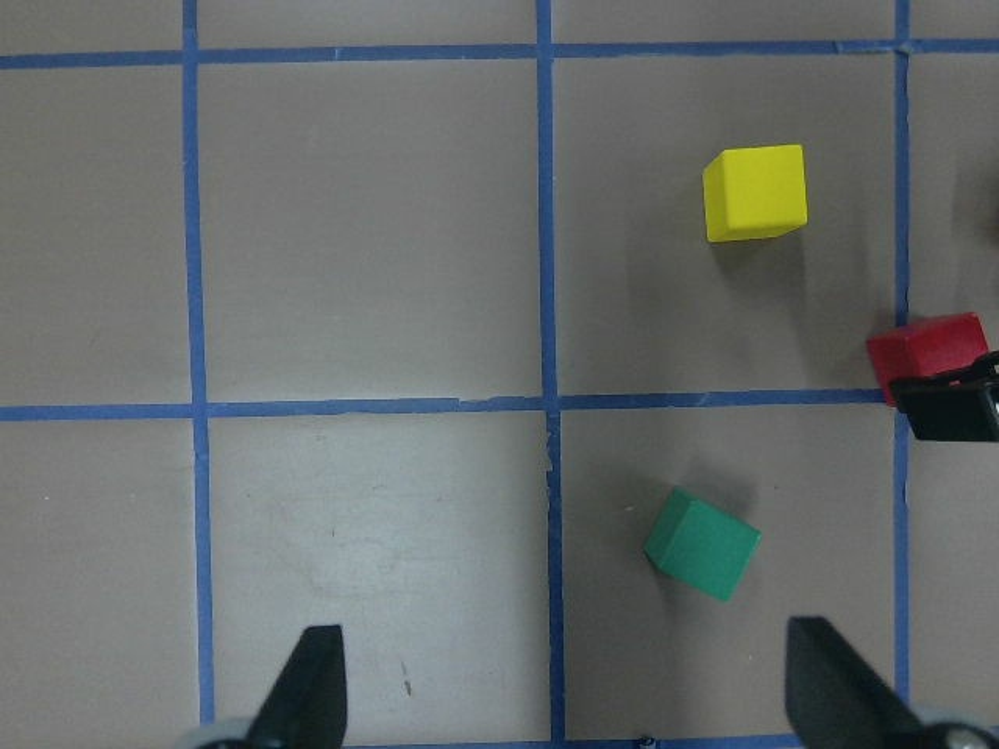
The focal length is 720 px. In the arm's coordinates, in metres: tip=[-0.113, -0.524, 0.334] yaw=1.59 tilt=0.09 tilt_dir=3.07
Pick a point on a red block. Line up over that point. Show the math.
Red block: at (938, 344)
Spot straight below the gripper: (519, 455)
Error right in the image ≈ 0.258 m
Error up in the image ≈ 0.072 m
Image right, in the arm's axes = (cos(yaw), sin(yaw)) = (cos(1.59), sin(1.59)) = (-0.019, 1.000)
Image up, in the arm's axes = (-sin(yaw), cos(yaw)) = (-1.000, -0.019)
Move = error right × image right + error up × image up = 0.258 × (-0.019, 1.000) + 0.072 × (-1.000, -0.019) = (-0.077, 0.257) m
Goal = tip + move = (-0.113, -0.524) + (-0.077, 0.257) = (-0.190, -0.267) m
Distance to move = √((-0.077)² + 0.257²) = 0.268 m
Lined up already (within 0.02 m)? 0.268 ≥ 0.02, so no
